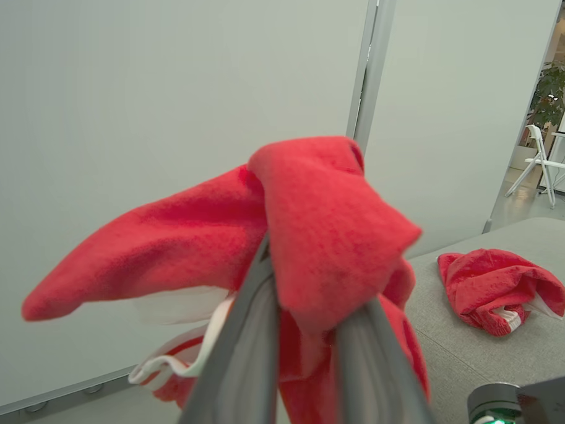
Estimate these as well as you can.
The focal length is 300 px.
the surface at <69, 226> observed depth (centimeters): 48.6
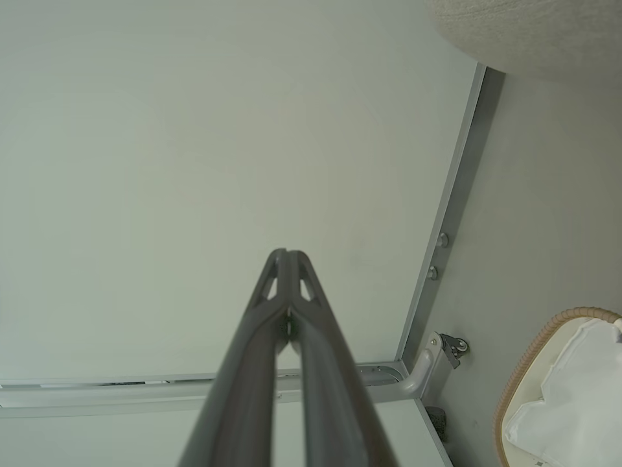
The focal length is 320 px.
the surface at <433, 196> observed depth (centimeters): 72.0
